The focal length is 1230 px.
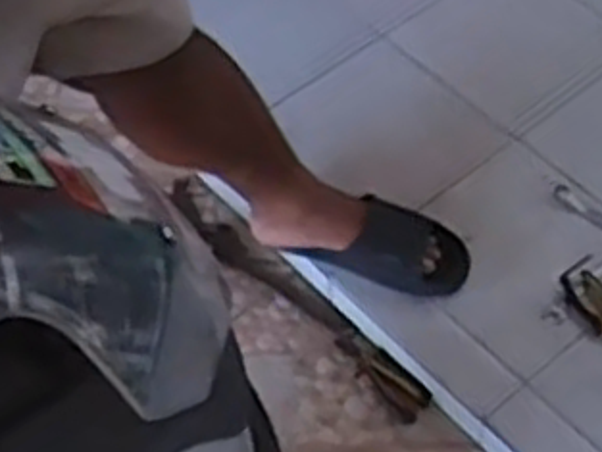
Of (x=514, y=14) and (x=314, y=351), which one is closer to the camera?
(x=314, y=351)

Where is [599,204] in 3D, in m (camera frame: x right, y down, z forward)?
(0.450, -0.032, 1.829)

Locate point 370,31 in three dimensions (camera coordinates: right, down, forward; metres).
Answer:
(0.117, -0.329, 2.073)

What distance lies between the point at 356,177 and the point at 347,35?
0.24 metres

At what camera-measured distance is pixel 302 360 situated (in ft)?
5.77

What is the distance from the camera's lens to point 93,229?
674 mm

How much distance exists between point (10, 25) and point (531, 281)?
0.88 meters

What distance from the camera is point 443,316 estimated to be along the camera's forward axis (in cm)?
167.3

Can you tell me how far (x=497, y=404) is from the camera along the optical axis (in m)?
1.63

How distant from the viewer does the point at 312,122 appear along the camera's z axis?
6.874ft

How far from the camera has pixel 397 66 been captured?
6.730 ft

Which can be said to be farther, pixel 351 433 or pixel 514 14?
pixel 514 14

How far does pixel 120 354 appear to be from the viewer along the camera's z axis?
0.63 meters

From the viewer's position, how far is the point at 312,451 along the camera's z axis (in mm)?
1634

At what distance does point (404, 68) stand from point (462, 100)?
11.7 cm

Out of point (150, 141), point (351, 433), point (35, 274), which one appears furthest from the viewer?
point (351, 433)

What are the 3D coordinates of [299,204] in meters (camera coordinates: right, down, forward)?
(-0.002, -0.028, 1.635)

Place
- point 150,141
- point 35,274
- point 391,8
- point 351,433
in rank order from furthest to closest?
point 391,8
point 351,433
point 150,141
point 35,274

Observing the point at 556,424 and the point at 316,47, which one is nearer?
the point at 556,424

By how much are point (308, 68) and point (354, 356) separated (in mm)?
570

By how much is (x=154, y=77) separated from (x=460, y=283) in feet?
1.75

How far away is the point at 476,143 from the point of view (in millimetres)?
1968

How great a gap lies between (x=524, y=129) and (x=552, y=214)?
0.18 m
